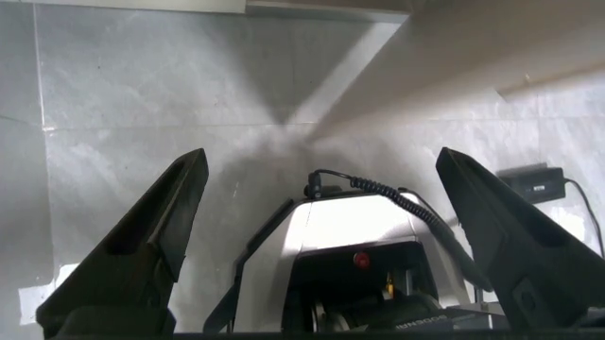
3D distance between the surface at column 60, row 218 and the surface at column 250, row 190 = 41.0 cm.
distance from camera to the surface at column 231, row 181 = 74.8 cm.
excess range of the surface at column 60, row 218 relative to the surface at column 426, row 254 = 23.0 cm.
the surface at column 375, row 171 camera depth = 84.1 cm.
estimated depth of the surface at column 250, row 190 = 76.1 cm.
